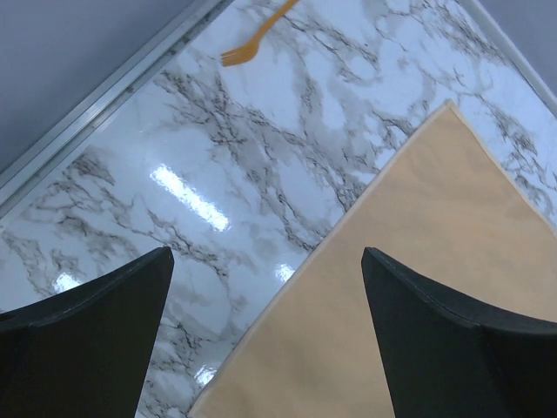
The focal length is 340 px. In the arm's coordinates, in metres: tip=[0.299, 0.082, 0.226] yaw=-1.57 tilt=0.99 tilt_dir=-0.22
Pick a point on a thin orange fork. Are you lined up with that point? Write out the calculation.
Thin orange fork: pixel (242, 54)
Going straight down, the gripper lands at: (210, 247)
Offset right in the picture ≈ 0.030 m
Offset up in the picture ≈ 0.209 m
Picture right, in the arm's axes = (cos(yaw), sin(yaw)) = (cos(-1.57), sin(-1.57)) = (0.001, -1.000)
Picture up, in the arm's axes = (-sin(yaw), cos(yaw)) = (1.000, 0.001)
Move = offset right × picture right + offset up × picture up = 0.030 × (0.001, -1.000) + 0.209 × (1.000, 0.001) = (0.209, -0.030) m
Goal = tip + move = (0.299, 0.082) + (0.209, -0.030) = (0.508, 0.052) m
Distance to move = √(0.209² + (-0.030)²) = 0.211 m
Lined up (within 0.02 m)? 0.211 ≥ 0.02, so no
